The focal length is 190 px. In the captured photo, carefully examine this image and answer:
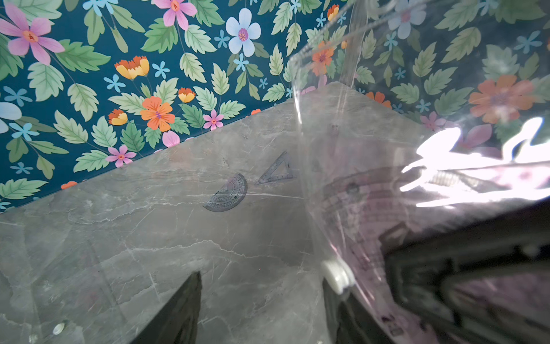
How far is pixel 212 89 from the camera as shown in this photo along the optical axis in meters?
0.49

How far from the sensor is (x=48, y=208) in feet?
1.32

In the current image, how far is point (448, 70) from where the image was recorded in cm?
50.1

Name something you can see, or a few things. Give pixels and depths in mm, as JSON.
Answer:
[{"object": "white snap", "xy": [338, 275], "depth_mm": 74}, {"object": "grey protractor", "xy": [227, 194], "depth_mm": 384}, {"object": "set square", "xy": [278, 169], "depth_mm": 413}]

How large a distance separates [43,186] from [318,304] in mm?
628

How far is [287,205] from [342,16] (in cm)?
53.7

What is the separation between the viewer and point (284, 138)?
0.48 metres

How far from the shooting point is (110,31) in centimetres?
35.3

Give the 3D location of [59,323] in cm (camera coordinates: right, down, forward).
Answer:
(-28.8, 19.7, 26.7)

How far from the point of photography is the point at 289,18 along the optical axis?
48.0 cm

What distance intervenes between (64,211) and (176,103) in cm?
31.3

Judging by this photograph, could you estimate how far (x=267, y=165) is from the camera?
1.392 ft

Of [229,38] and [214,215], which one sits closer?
[214,215]

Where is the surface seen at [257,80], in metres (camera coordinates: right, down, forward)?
(-0.022, -0.242, 0.534)

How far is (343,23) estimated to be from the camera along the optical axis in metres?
0.56

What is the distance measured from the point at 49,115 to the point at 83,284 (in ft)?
1.05

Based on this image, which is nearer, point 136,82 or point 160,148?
point 136,82

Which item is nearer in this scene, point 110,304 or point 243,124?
point 110,304
